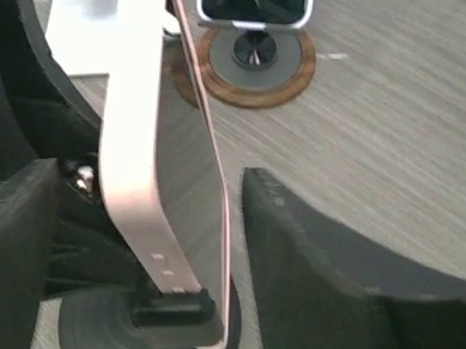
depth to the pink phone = 4.4 inches.
